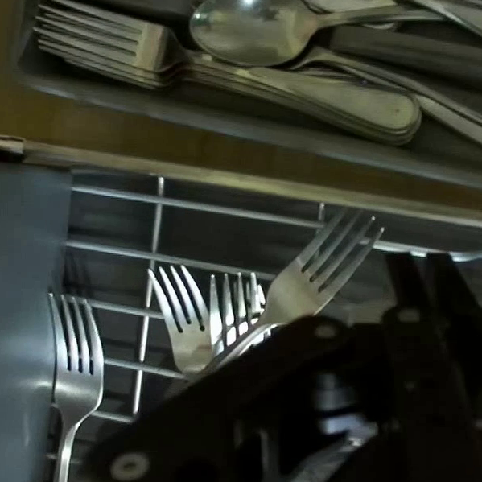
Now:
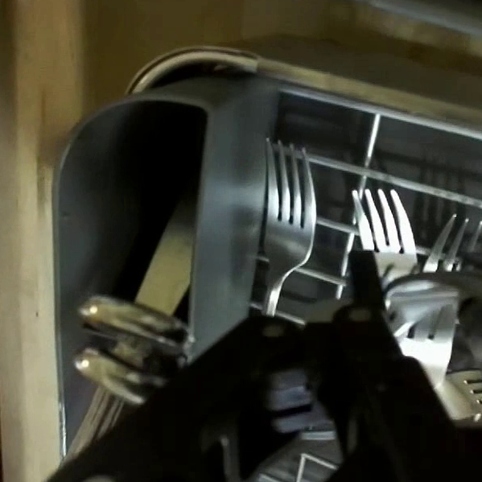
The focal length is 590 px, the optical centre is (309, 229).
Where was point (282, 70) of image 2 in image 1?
[44, 149]
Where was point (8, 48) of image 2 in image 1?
out of view
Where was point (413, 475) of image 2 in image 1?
on the gripper
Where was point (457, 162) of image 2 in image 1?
[232, 241]
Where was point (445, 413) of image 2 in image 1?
on the gripper
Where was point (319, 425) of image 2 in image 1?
on the gripper
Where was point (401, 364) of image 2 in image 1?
on the gripper
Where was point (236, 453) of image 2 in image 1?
on the gripper
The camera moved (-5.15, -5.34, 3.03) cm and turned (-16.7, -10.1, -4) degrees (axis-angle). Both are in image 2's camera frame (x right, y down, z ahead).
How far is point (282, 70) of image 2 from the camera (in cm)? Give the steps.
Same point in image 1: (44, 149)
Lens distortion: small
Without the rotation = (44, 149) rotated by (16.7, 10.1, 4) degrees = (156, -44)
Disparity in x = 156 - 282 = -126 px
Pixels from centre = 156 - 309 = -153 px
Depth = (focal length * move right - pixels from centre * move ahead) / disparity = (590 * (-5.15) - (-153) * 3.03) / (-126) = (-3038.5 - (-463.59)) / (-126) = -2574.91 / (-126) = 20.4 cm
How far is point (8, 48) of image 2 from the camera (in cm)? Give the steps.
Same point in image 1: out of view, so can't triangulate
Depth ~ 37.0 cm
